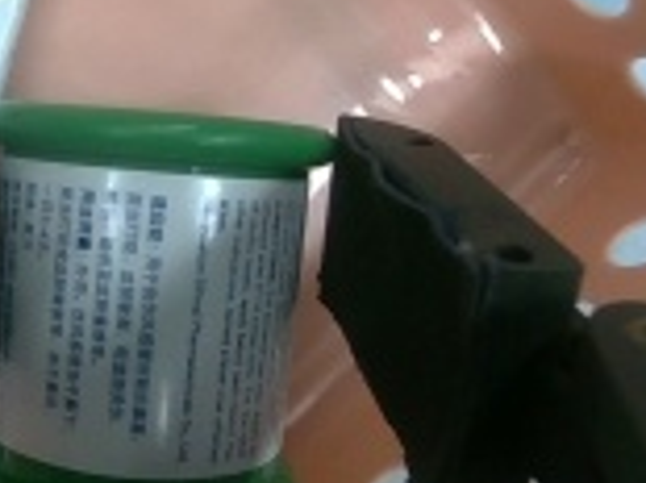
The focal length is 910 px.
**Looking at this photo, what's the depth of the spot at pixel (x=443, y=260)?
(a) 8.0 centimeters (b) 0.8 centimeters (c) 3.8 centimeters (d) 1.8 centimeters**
a

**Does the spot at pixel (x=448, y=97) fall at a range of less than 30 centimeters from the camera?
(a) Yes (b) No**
a

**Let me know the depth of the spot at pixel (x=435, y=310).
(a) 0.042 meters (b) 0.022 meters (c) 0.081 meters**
c

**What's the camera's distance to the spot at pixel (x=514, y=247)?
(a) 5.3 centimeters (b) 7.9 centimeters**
b

